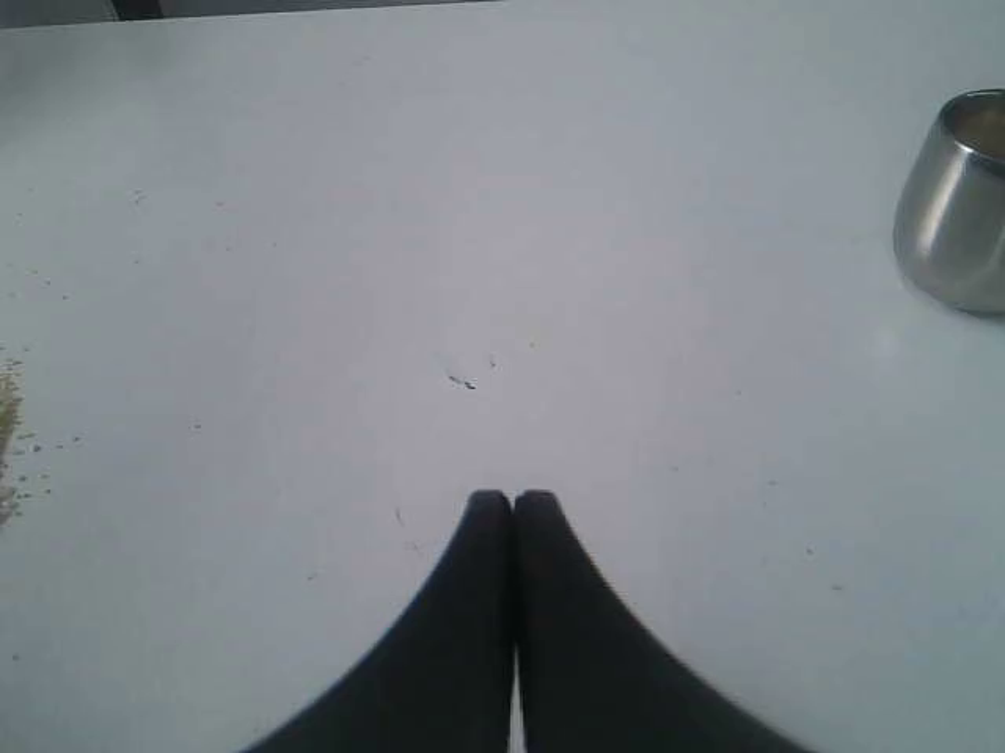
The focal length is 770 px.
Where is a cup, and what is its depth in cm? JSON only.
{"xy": [955, 204], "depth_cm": 30.7}
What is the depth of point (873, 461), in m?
0.284
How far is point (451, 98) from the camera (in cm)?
52.4
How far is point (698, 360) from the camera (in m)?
0.328
